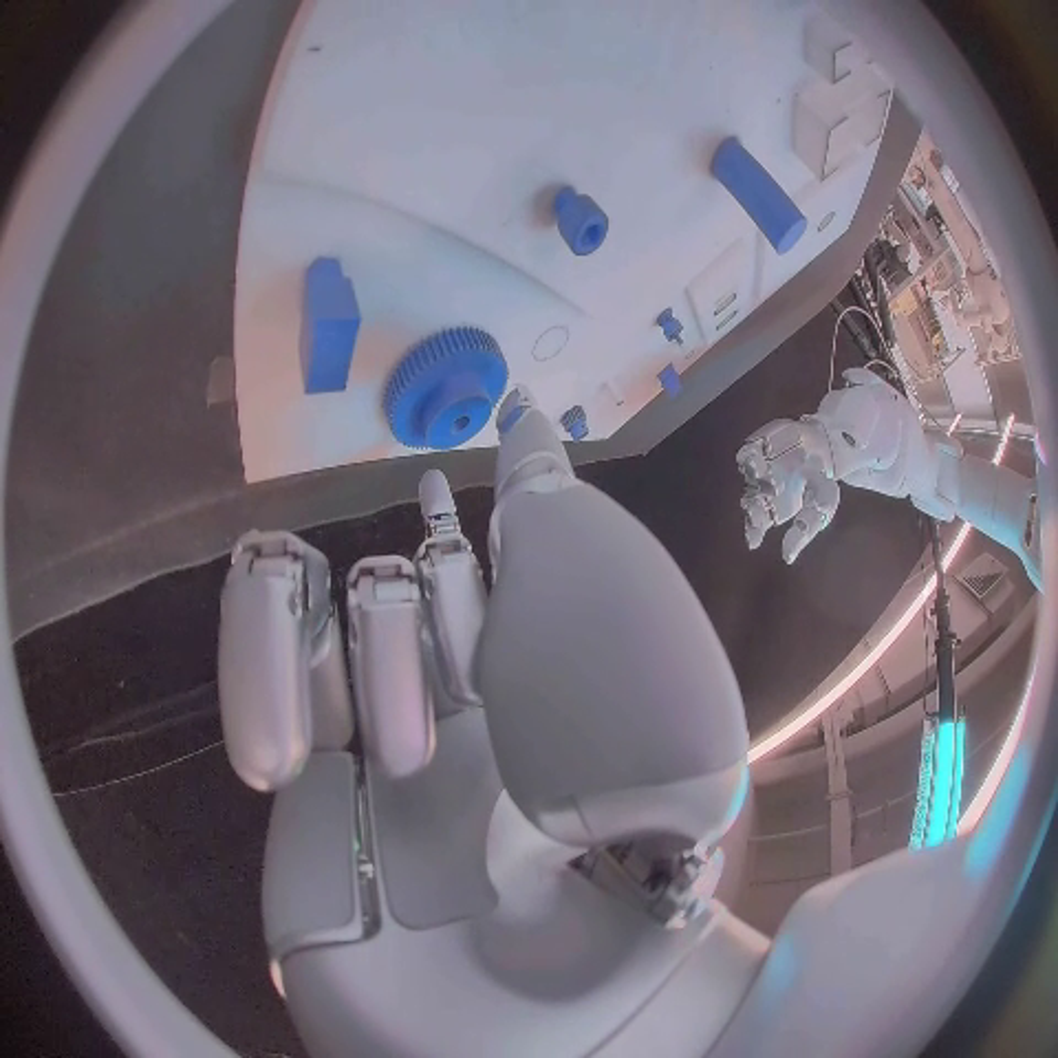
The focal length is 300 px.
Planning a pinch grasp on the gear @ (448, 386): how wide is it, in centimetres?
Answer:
6 centimetres
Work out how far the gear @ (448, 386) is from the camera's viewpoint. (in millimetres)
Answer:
113 millimetres
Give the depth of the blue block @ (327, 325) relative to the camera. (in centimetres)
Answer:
5 centimetres
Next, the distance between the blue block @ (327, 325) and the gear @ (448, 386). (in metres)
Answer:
0.06 metres
